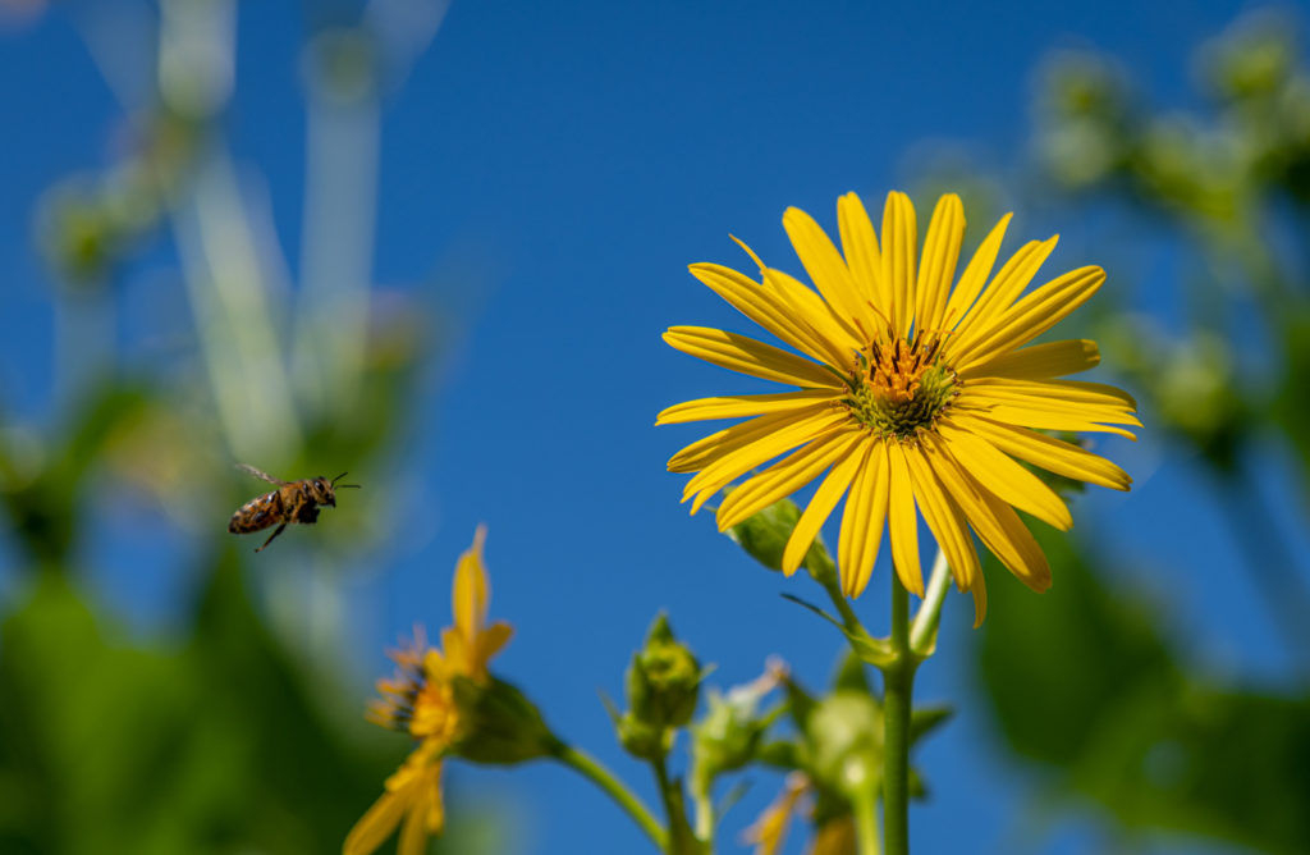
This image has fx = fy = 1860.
[request] distance from camera to the yellow petal near x=750, y=357? (Unit: cm) Round it. Tell me briefly.
[reply] It's about 24 cm away.
[request] Calculate the distance from the spot at pixel x=645, y=676 to the yellow petal near x=750, y=357. (Unit: cm) Round it. Tell me briefly.
[reply] About 5 cm, straight-line.
[request] Tell me the distance from the camera to the small unopened bud near x=731, y=728. (Unit: cm) Round it. Tell me briefly.
[reply] Depth: 26 cm.
[request] How far does the spot at pixel x=908, y=293 lie from the point of view of this shot? (Unit: cm) Round it. Tell me briefly.
[reply] I'd estimate 25 cm.
[request] The yellow daisy-like flower near x=905, y=393 — depth? (Unit: cm) Round it. Tell me briefly.
[reply] Roughly 25 cm.
[request] I want to know how far the spot at pixel x=511, y=732 is from the camera. (Unit: cm) Round it. Tell me briefly.
[reply] 28 cm from the camera.
